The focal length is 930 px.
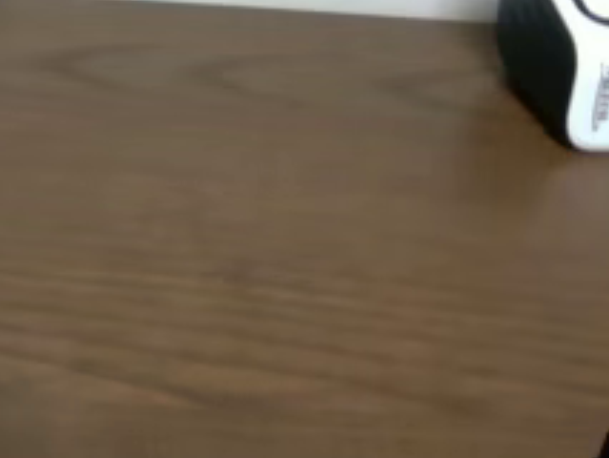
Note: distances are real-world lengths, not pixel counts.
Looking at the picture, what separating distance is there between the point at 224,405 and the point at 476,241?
0.157 metres

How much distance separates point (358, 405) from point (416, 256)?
0.096 meters

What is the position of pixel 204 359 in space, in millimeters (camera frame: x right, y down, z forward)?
(-38, 47, 343)

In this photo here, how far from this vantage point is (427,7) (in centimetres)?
63.1

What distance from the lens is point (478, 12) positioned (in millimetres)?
640

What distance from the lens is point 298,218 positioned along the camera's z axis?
1.392 ft

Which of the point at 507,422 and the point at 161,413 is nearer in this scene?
the point at 161,413

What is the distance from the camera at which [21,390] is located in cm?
31.4

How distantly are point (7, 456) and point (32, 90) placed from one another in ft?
0.800

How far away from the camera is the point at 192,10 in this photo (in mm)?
593

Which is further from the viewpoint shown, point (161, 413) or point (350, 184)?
point (350, 184)

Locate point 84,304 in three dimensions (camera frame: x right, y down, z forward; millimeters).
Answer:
(-85, 29, 354)

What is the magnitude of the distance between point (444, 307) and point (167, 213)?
0.123 meters

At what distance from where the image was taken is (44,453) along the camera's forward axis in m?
0.295

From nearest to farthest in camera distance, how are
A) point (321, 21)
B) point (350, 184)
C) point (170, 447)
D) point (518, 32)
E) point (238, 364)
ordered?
point (170, 447)
point (238, 364)
point (350, 184)
point (518, 32)
point (321, 21)

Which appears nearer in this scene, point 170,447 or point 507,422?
point 170,447

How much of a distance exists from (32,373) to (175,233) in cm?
10.1

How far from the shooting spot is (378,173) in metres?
0.467

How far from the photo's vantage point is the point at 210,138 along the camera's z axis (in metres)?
0.467

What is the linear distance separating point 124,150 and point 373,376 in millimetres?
172

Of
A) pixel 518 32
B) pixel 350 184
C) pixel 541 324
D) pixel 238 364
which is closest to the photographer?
pixel 238 364

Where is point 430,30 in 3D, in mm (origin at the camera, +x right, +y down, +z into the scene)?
(80, -130, 620)

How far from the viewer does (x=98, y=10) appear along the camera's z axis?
1.878 feet
